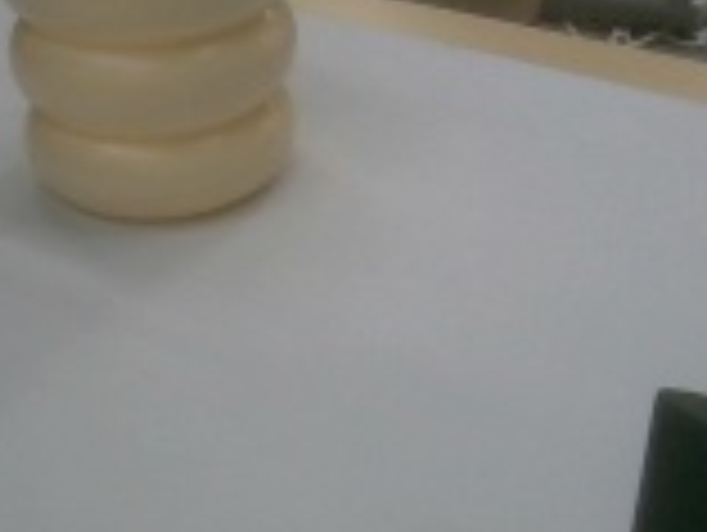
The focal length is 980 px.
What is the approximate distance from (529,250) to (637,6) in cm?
210.3

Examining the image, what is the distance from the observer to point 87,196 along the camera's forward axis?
0.35 metres

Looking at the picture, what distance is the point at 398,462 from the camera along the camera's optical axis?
262 millimetres

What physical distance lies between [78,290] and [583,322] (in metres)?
0.16

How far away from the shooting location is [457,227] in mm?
362

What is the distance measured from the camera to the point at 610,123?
432 millimetres

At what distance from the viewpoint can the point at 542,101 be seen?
0.45 metres

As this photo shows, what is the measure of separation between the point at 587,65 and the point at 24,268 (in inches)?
12.65

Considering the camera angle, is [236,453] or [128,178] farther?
[128,178]

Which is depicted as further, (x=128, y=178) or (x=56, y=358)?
(x=128, y=178)

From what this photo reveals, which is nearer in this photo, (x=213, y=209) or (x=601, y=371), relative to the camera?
(x=601, y=371)

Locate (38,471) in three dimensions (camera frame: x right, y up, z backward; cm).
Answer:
(-8.4, -5.5, -25.0)

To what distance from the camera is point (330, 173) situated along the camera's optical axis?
389 mm

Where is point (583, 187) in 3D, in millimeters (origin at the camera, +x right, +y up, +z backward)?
(82, 28, -389)

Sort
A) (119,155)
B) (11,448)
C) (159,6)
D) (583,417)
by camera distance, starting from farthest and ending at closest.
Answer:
(119,155) > (159,6) > (583,417) > (11,448)

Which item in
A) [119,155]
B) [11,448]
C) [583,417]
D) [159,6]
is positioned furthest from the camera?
[119,155]

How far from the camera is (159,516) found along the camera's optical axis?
241mm

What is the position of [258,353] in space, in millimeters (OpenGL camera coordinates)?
(-29, -27, -297)

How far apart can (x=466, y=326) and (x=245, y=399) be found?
0.247 feet

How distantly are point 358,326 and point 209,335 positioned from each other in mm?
46

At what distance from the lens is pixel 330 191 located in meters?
0.38

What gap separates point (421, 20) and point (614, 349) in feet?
1.07

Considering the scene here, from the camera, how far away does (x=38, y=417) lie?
0.875ft
